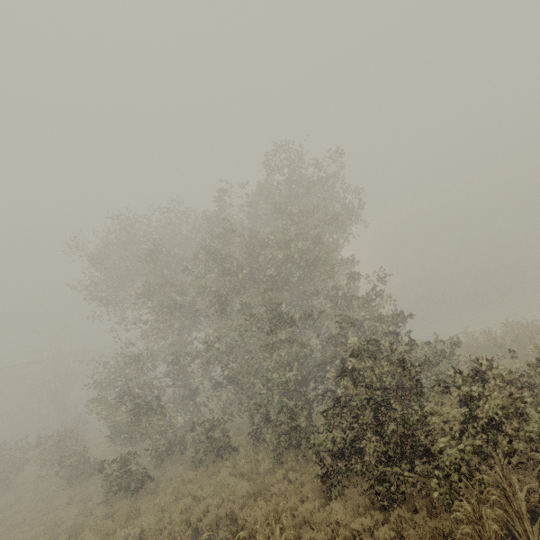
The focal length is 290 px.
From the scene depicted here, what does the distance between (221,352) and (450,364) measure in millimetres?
11831

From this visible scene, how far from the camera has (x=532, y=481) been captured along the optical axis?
689 cm

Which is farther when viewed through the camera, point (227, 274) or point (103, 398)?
point (103, 398)

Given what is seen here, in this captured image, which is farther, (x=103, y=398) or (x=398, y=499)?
(x=103, y=398)

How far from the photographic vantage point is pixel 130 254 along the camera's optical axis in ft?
64.2

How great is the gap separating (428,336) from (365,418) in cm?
3377

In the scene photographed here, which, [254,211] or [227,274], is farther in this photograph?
[254,211]

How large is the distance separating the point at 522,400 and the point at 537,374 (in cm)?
199

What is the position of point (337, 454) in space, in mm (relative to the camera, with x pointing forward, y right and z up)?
(9960, 2371, -6517)

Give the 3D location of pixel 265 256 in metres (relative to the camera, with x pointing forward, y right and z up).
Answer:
(14.46, -0.23, 0.70)

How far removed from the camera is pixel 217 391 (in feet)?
59.0

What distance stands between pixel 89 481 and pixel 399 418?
20134 mm

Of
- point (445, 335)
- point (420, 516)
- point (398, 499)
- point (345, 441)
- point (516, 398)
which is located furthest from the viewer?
point (445, 335)

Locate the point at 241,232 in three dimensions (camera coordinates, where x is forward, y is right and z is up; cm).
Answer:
(1829, -177, 236)

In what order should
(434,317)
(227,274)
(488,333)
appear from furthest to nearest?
(434,317) → (488,333) → (227,274)

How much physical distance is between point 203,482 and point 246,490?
2994mm

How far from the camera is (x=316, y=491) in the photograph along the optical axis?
9.64m

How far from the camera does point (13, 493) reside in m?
20.3

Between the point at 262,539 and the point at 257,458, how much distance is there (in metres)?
6.33

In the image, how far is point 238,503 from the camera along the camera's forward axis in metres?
10.4

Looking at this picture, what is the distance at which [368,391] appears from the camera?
26.7 ft
